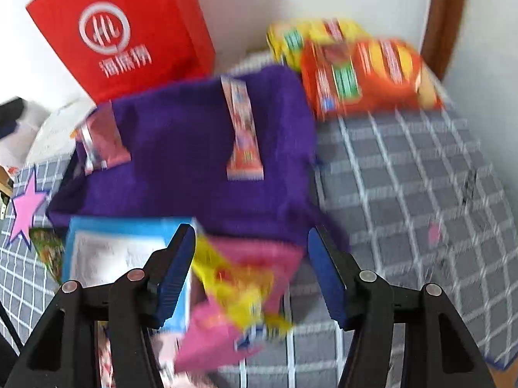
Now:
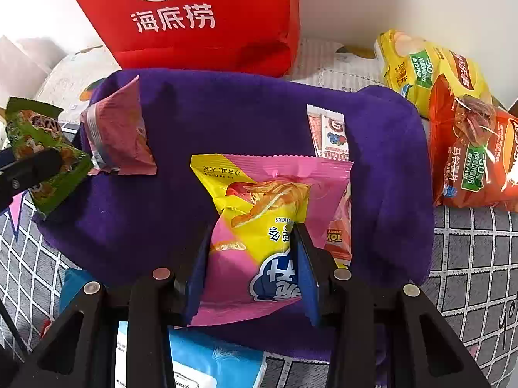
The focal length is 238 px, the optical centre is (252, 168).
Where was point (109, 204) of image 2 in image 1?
[102, 189]
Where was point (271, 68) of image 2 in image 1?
[193, 77]
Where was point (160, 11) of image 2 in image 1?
[117, 57]
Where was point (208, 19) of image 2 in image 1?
[146, 58]
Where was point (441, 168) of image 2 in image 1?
[314, 92]
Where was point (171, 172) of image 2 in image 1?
[141, 155]
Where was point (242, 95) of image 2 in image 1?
[176, 98]
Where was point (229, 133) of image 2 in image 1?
[173, 123]
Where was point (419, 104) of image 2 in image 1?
[299, 64]
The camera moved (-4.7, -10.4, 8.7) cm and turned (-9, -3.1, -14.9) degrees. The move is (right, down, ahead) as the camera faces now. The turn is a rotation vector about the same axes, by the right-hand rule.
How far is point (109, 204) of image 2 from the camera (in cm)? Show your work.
In image 1: (102, 189)
Lens distortion: too large to triangulate
Depth by eye ≈ 20.3 cm
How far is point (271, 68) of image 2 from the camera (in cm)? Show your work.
In image 1: (193, 77)
Lens distortion: too large to triangulate
Depth by eye ≈ 22.5 cm
